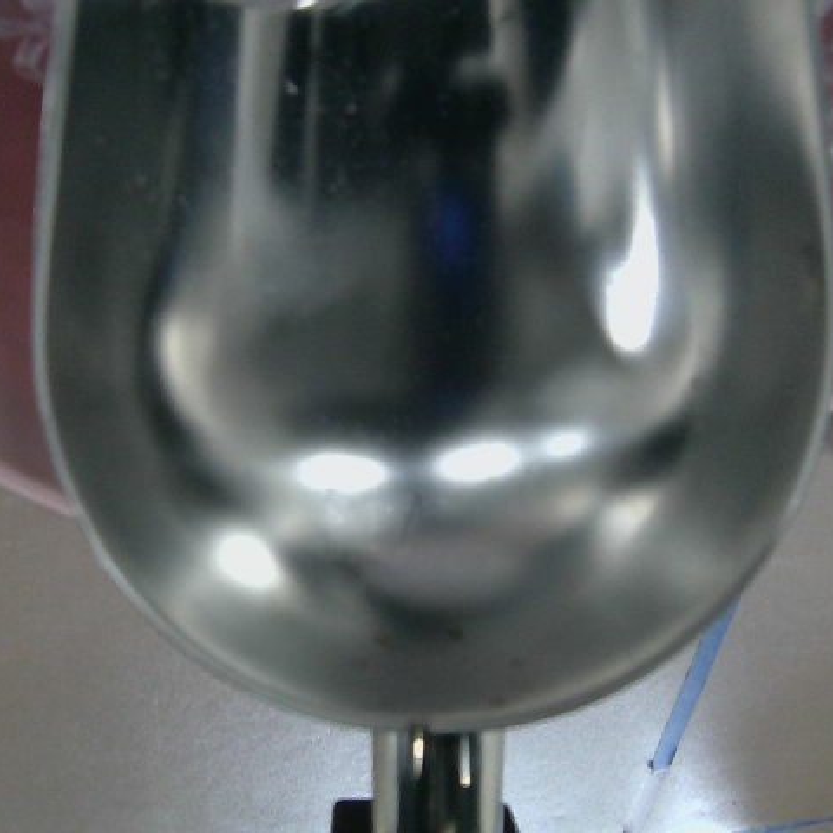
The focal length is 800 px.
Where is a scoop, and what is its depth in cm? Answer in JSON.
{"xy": [544, 443], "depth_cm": 12.5}
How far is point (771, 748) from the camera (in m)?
0.377
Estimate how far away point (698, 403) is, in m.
0.130
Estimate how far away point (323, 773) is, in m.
0.331
